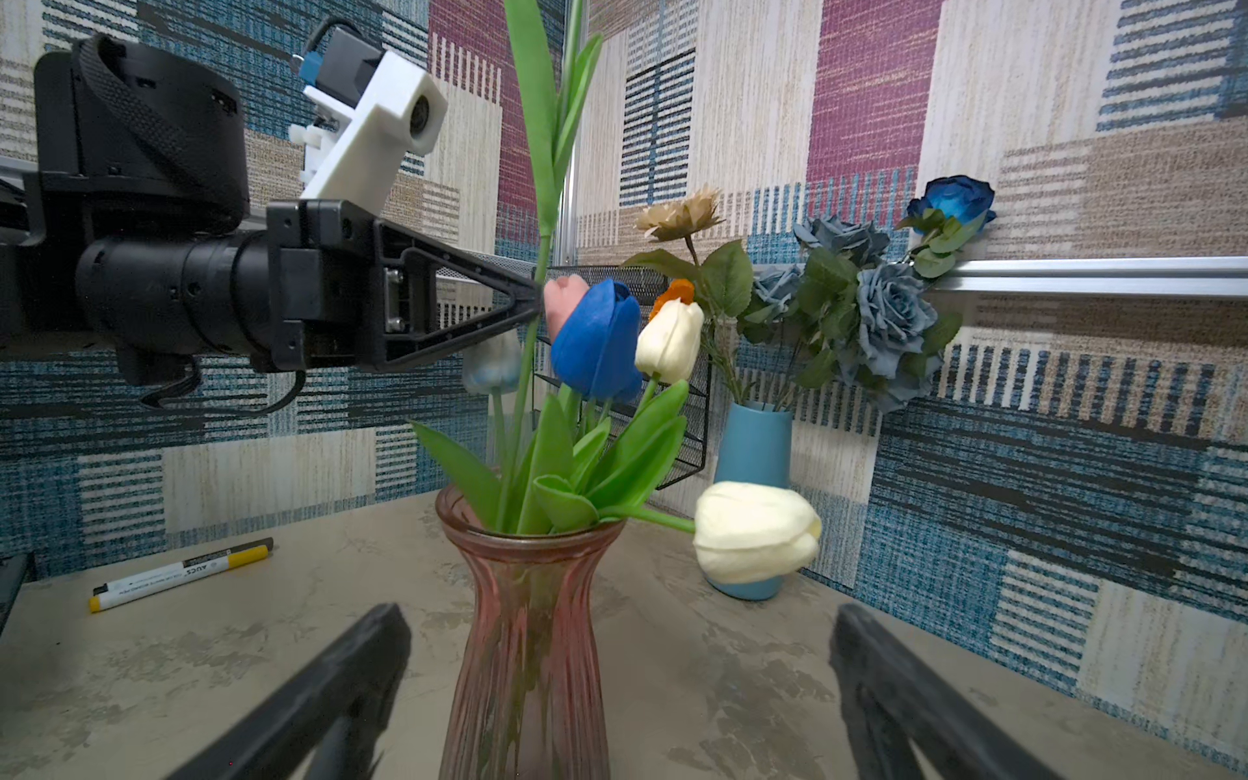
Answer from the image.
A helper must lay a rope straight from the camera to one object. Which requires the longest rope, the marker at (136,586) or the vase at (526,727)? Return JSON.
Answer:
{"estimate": "the marker"}
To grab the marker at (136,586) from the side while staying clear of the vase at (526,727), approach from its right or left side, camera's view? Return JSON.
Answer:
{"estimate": "left"}
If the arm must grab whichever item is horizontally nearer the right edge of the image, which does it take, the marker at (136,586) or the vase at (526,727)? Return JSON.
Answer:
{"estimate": "the vase"}
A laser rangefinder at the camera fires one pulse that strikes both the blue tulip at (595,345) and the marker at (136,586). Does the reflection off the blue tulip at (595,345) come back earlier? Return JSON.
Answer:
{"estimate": "yes"}
